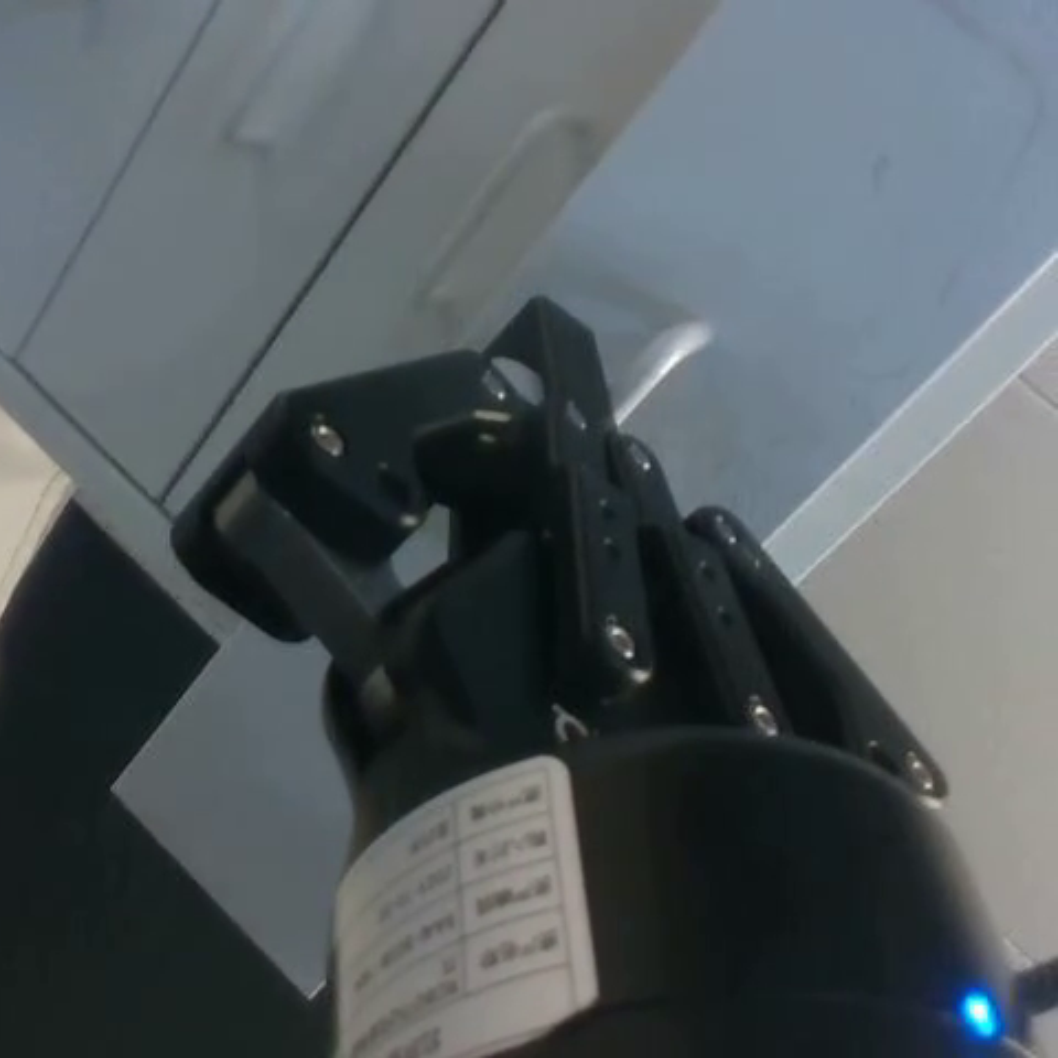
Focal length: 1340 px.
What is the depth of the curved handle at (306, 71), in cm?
42.6
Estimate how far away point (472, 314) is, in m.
0.403
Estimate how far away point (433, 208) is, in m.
0.401
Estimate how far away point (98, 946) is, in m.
1.170
